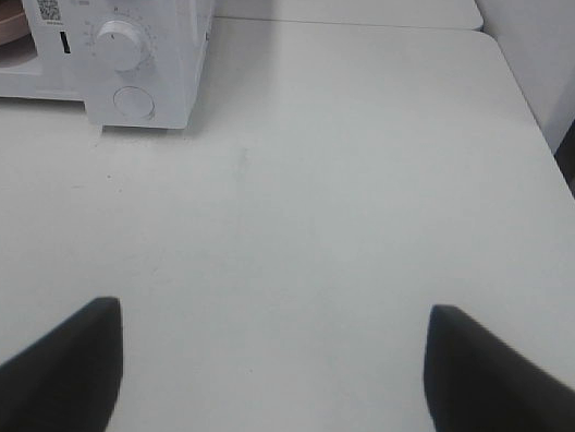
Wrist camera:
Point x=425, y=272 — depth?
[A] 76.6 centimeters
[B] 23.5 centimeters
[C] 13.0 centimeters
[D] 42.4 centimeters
D
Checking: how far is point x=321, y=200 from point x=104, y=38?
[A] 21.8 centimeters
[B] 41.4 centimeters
A
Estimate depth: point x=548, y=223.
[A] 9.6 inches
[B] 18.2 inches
B
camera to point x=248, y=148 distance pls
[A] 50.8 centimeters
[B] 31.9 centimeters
A
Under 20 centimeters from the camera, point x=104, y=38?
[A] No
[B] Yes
A
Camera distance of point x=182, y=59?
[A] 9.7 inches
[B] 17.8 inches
B
